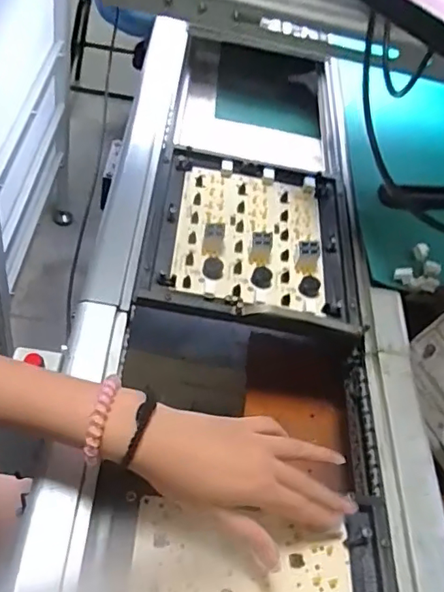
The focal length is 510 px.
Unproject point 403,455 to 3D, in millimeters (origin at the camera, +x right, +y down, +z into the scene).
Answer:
(156, 140, 447)

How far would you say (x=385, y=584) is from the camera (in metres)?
0.368

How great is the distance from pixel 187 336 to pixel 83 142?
1252 millimetres

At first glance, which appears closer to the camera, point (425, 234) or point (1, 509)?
point (1, 509)

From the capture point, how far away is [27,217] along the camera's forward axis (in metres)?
1.159

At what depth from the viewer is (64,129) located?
134.2 centimetres

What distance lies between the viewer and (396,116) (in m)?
0.815

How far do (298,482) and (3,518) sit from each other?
374 millimetres

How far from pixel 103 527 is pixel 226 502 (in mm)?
99

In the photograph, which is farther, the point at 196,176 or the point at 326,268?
the point at 196,176

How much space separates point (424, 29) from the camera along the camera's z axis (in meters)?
0.504

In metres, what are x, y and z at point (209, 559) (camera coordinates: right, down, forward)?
(-0.008, 0.198, 0.354)

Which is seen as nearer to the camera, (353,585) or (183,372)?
(353,585)

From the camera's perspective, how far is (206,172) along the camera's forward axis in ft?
2.194

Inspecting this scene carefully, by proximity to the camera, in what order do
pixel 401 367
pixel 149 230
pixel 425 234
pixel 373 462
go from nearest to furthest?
1. pixel 373 462
2. pixel 401 367
3. pixel 149 230
4. pixel 425 234

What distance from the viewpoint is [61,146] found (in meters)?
1.334

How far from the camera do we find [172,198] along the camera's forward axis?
627 millimetres

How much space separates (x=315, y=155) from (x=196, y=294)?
0.455 meters

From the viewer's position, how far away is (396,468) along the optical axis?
0.438 metres

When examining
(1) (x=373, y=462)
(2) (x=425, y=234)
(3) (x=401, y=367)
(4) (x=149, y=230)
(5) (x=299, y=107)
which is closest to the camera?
(1) (x=373, y=462)

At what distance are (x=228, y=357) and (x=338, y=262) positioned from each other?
0.524 feet

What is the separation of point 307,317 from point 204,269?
0.118 m

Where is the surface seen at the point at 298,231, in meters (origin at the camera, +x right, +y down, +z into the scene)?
(0.083, -0.065, 0.633)
